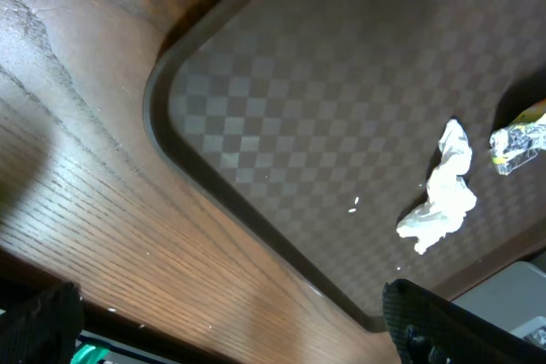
Prompt: my fingertips and the white tissue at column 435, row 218, less than 530 millimetres apart? (Y/N)
Response: Y

